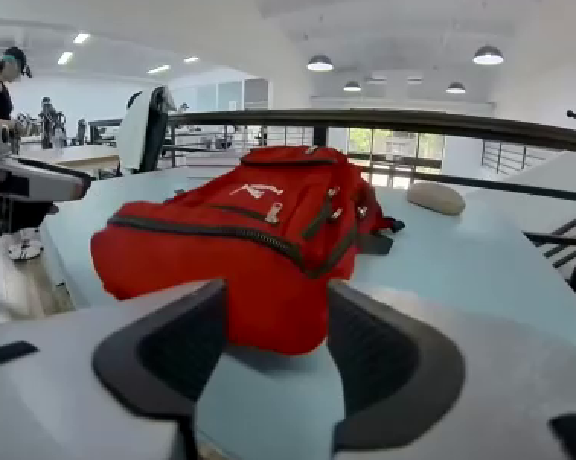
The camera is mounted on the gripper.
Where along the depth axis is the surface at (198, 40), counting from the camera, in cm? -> 296
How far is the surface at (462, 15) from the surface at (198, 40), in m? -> 5.20
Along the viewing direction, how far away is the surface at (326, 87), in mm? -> 6699
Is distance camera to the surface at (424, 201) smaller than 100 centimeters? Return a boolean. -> True
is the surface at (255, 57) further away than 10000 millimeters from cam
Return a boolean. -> False
